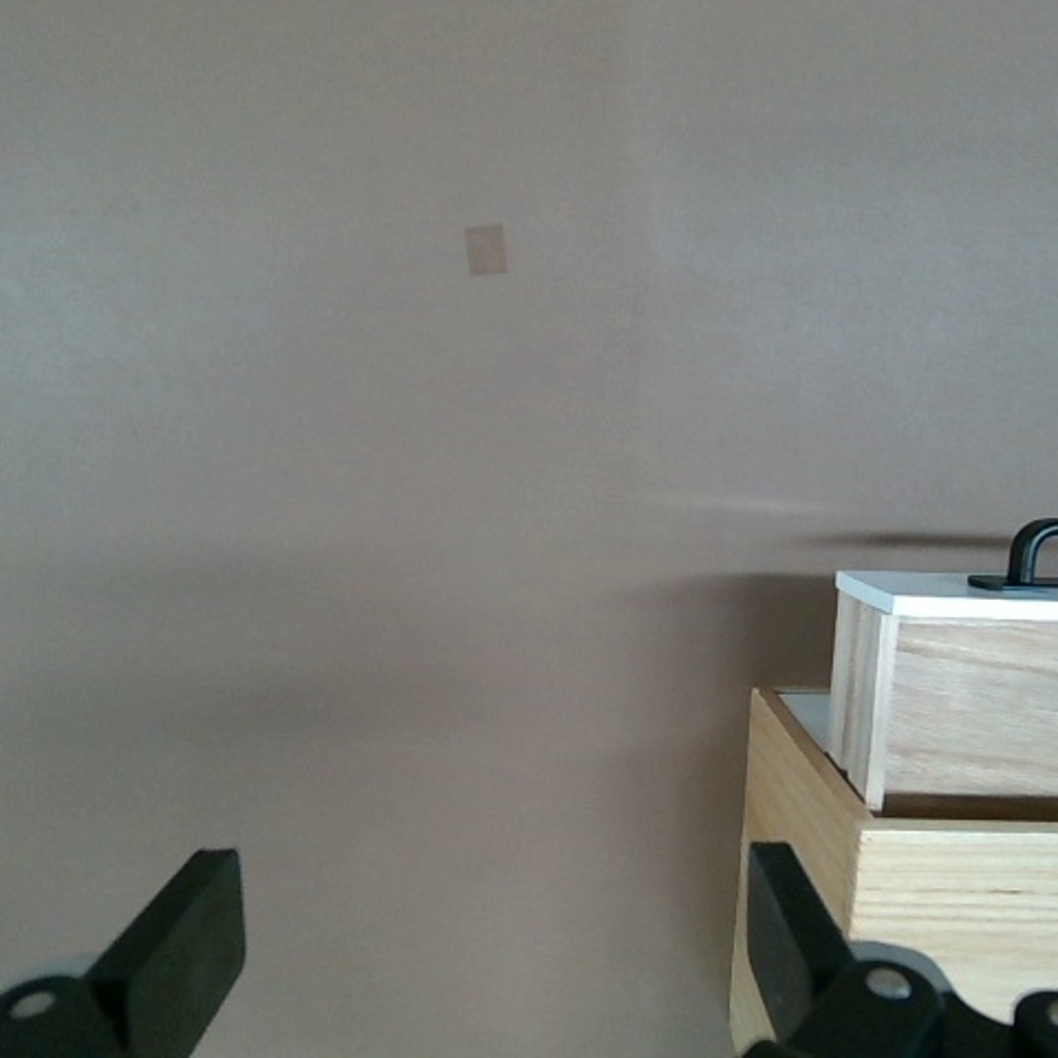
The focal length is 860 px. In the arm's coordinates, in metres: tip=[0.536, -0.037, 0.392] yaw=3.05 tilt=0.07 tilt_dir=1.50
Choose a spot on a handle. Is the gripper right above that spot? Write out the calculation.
Handle: pixel (1034, 534)
Where the gripper would land: (536, 537)
Error right in the picture ≈ 0.238 m
Error up in the picture ≈ 0.021 m
Picture right, in the arm's axes = (cos(yaw), sin(yaw)) = (cos(3.05), sin(3.05)) = (-0.996, 0.091)
Picture up, in the arm's axes = (-sin(yaw), cos(yaw)) = (-0.091, -0.996)
Move = error right × picture right + error up × picture up = 0.238 × (-0.996, 0.091) + 0.021 × (-0.091, -0.996) = (-0.239, 0.001) m
New position = tip + move = (0.536, -0.037) + (-0.239, 0.001) = (0.297, -0.036) m
Length of the move = √((-0.239)² + 0.001²) = 0.239 m
Lined up (within 0.02 m)? 0.239 ≥ 0.02, so no
